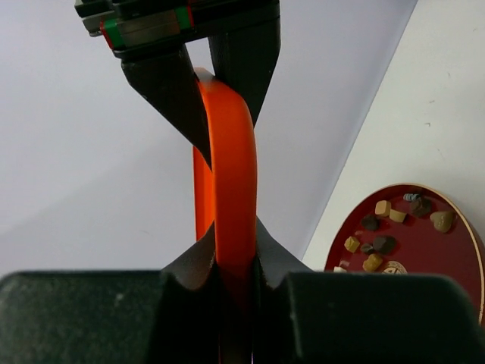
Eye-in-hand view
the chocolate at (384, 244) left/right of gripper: right
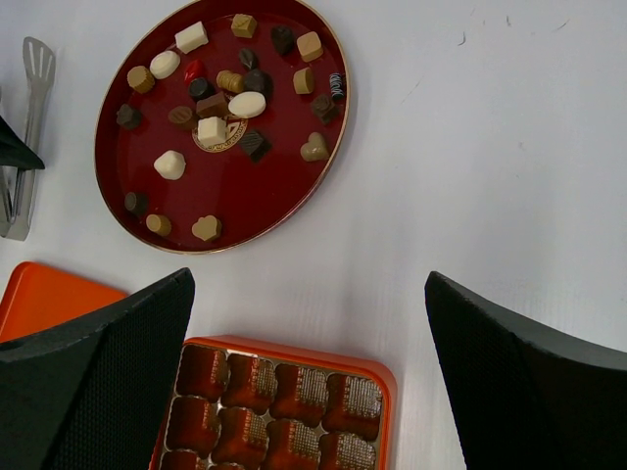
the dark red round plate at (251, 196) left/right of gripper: left
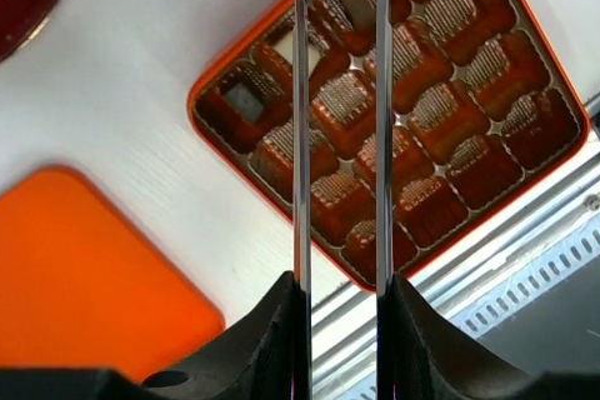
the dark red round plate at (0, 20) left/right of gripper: left
